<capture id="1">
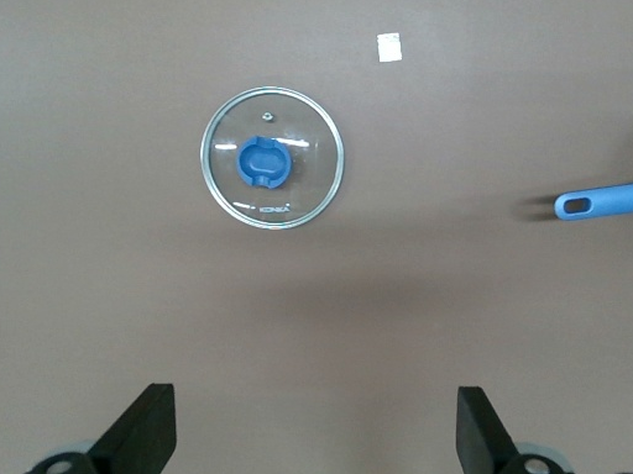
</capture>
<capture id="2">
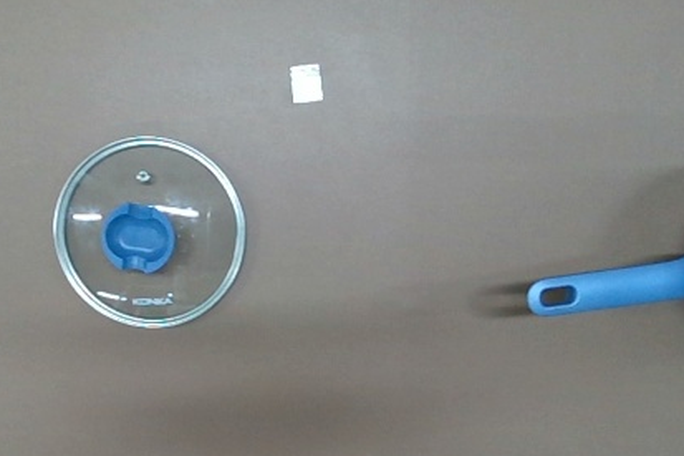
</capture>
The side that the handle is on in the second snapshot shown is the right.
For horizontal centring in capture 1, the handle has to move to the left.
